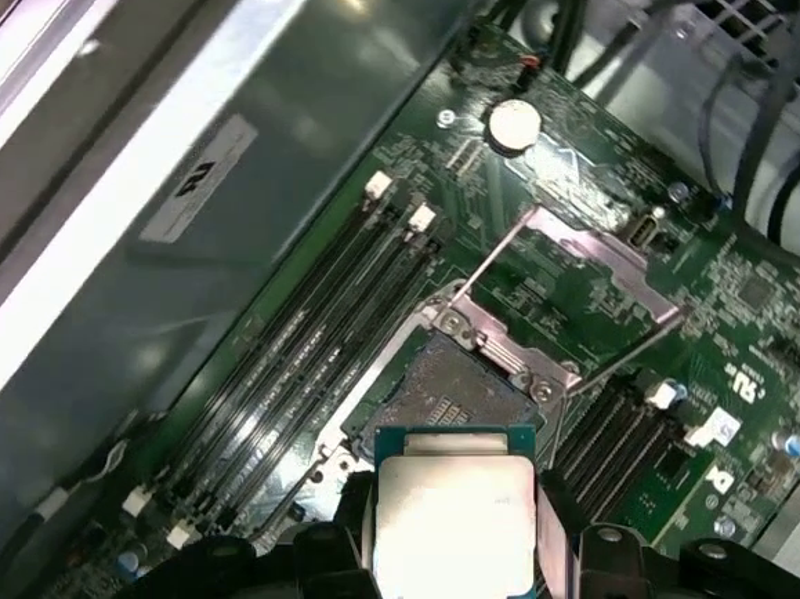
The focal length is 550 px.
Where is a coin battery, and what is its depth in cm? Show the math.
Position in the image: (511, 122)
Opposite edges: (490, 148), (532, 106)
Size in the image = sqrt((532 - 490)^2 + (148 - 106)^2) = 59 px
True size ≈ 2.3 cm
Depth = focal length * true size / size in the image = 550 * 2.3 / 59 = 21.4 cm
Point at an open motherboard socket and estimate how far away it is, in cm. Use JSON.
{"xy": [446, 385], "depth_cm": 22.0}
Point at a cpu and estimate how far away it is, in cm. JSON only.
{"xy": [451, 516], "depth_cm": 14.8}
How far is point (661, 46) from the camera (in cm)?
24.2
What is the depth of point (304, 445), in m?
0.22
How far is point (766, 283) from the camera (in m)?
0.23
